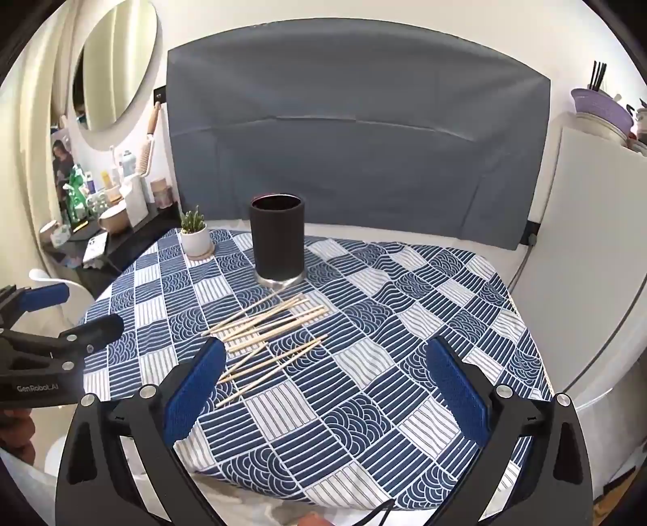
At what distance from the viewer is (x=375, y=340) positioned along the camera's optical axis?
0.387 meters

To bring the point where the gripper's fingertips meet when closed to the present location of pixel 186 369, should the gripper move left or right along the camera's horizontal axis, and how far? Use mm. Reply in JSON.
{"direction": "left", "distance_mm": 53}

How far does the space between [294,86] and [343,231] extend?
0.434 meters

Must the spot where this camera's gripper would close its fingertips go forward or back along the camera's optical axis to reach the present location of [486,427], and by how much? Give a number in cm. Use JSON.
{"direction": "back", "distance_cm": 7.7}

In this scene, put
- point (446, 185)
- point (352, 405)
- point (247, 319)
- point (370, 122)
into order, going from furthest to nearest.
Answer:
point (446, 185), point (370, 122), point (247, 319), point (352, 405)

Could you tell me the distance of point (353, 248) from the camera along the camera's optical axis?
626mm

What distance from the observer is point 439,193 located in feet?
1.999

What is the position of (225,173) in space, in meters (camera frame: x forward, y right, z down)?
(0.658, -0.291, -0.284)

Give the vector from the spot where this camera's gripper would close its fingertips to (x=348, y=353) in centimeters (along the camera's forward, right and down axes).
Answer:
(23.9, 3.7, 9.3)

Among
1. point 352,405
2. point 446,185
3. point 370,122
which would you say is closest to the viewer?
point 352,405

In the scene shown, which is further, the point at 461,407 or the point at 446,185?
the point at 446,185

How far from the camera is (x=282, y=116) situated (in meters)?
0.548

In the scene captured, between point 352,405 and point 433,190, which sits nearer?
point 352,405

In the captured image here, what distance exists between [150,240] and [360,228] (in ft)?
2.100

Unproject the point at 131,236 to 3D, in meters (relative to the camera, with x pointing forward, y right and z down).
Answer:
(0.542, -0.543, -0.095)

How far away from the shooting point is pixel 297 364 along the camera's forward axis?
34.8cm

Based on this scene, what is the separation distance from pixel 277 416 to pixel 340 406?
84 millimetres

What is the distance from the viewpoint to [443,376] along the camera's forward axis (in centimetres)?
8.7

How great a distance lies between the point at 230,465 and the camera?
0.211 metres

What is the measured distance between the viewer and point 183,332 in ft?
1.242

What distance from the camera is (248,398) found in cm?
29.5

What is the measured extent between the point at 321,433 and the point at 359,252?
43.7 cm

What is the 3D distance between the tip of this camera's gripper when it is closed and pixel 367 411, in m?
0.223

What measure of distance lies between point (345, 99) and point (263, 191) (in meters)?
0.346

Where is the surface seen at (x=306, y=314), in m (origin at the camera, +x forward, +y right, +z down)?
(0.436, -0.031, 0.079)

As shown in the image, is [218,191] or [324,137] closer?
[324,137]

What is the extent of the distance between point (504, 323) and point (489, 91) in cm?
58.4
